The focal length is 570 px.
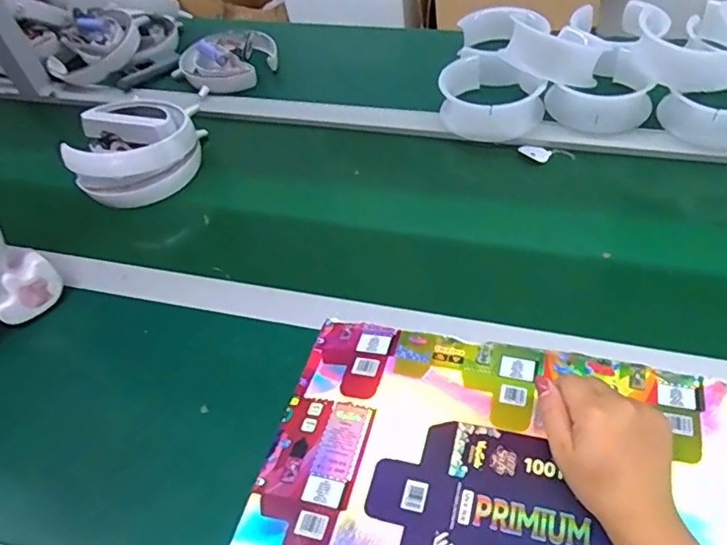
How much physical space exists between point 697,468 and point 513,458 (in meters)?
0.14

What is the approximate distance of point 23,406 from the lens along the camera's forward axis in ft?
2.04

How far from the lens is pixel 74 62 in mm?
991

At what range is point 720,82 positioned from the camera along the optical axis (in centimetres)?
66.8

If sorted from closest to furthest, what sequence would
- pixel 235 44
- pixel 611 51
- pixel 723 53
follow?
pixel 723 53
pixel 611 51
pixel 235 44

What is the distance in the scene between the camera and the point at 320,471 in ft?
1.53

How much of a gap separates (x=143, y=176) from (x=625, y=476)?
2.148 feet

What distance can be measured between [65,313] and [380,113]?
45.6cm

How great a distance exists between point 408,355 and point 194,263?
44.6 cm

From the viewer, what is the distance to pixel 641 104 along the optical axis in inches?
27.85

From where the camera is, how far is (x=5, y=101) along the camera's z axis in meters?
1.12

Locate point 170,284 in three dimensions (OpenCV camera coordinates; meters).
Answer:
(-0.230, 0.014, 0.707)

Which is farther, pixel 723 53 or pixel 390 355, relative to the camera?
pixel 723 53

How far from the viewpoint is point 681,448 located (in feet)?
1.42

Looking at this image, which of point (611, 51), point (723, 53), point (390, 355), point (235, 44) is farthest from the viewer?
point (235, 44)

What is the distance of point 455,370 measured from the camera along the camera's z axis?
508mm

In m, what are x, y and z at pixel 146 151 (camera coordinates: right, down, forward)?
(-0.267, -0.150, 0.732)

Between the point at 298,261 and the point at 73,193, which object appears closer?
the point at 298,261

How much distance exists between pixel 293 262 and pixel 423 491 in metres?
0.43

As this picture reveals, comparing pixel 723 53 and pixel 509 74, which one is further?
pixel 509 74

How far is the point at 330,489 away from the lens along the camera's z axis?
0.46m

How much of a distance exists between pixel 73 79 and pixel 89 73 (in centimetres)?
2.5

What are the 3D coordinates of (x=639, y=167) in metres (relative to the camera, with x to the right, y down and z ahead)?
(0.373, -0.142, 0.732)
